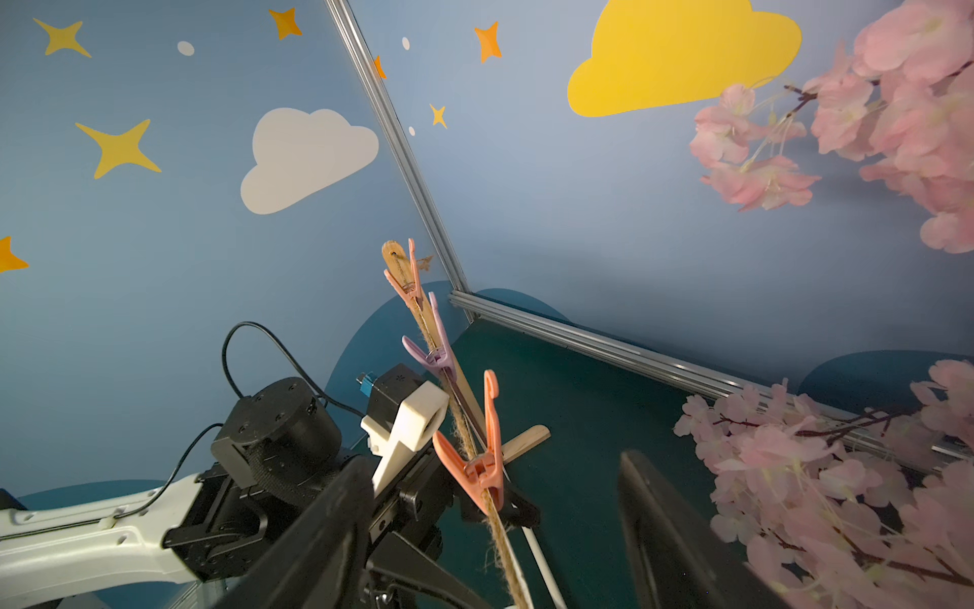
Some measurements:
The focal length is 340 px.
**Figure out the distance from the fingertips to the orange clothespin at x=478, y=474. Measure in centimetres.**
Distance is 11 cm.

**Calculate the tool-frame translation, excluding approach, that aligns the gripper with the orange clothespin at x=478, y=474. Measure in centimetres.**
You'd move 1 cm left and 9 cm down.

